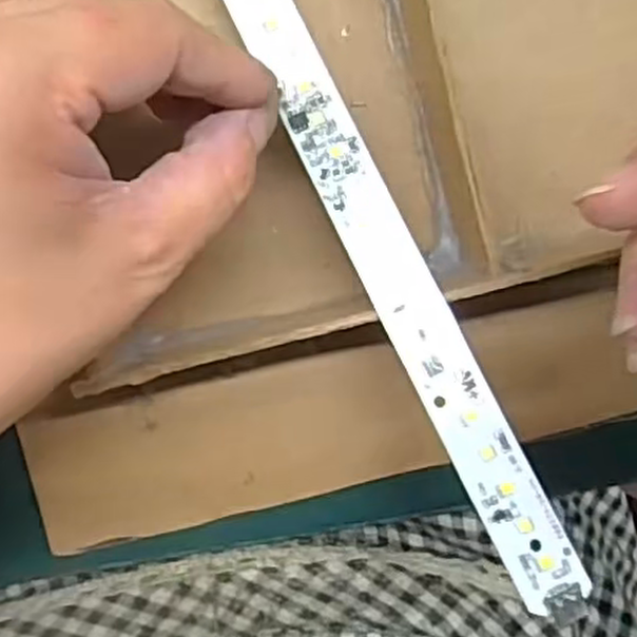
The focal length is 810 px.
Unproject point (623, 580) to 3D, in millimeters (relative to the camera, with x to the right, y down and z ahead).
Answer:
(147, 126, 405)

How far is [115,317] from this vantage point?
6.78 inches

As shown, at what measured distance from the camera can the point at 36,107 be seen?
0.141 m

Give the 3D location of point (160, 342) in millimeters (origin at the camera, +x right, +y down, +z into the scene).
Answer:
(-48, 7, 246)

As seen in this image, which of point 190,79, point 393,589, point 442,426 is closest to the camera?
point 190,79

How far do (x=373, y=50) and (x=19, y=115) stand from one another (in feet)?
0.446

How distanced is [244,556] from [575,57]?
199 mm

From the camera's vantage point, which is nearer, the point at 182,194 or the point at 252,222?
the point at 182,194

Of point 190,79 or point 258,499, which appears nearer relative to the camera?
point 190,79

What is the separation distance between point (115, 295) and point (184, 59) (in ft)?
0.170

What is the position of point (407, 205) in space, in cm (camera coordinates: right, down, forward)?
(2.7, -3.6, 25.4)

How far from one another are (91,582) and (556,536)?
6.54 inches

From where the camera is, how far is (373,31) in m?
0.246

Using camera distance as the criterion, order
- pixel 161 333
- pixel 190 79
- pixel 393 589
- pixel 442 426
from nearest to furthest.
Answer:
pixel 190 79 < pixel 442 426 < pixel 161 333 < pixel 393 589

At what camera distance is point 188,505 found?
0.844 feet

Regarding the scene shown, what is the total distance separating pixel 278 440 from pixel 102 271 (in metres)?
0.106

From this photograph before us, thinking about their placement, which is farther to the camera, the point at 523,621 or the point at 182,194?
the point at 523,621

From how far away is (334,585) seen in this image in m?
0.292

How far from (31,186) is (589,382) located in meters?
0.184

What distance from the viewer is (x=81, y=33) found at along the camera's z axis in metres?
0.147

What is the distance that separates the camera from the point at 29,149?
0.142 m

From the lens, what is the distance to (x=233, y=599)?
280 mm

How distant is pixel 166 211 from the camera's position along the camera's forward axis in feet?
0.580
